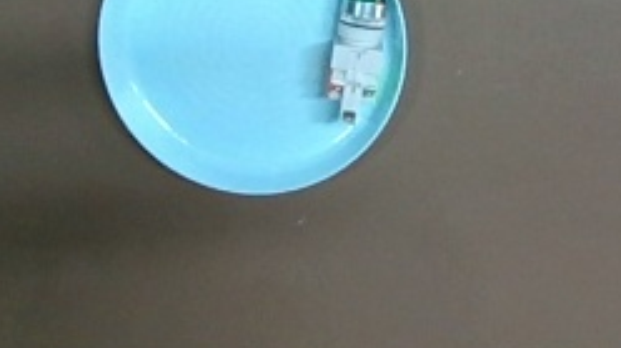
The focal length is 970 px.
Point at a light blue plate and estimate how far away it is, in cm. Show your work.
Location: (216, 23)
Edge pixels: (98, 43), (404, 43)
Size in the image = 404 - 98 = 306 px
Real size: about 18.5 cm
Distance from the camera = focal length * real size / size in the image = 970 * 18.5 / 306 = 58.6 cm
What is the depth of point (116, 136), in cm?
61.2
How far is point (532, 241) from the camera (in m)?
0.632
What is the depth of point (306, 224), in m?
0.627
